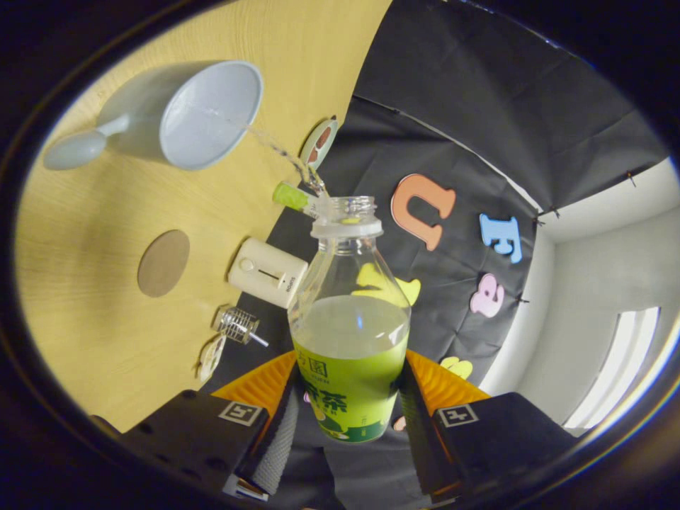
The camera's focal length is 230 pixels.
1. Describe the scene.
A gripper with orange and black fingers holds a clear bottle with a green label, seen through a fisheye view. Nearby, a pale cup with a handle is tipped over the bottle on the side of a wooden surface. Behind them are colourful letters on a black sheet, with a pale wall beyond.
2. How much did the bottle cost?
The photo can't tell me that.
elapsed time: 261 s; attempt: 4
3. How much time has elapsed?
261 s
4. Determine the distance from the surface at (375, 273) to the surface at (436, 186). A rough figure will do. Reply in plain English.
About 37 in apart.
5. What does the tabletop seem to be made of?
It seems to be made of light wood or a wood-look laminate.
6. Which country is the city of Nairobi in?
Kenya
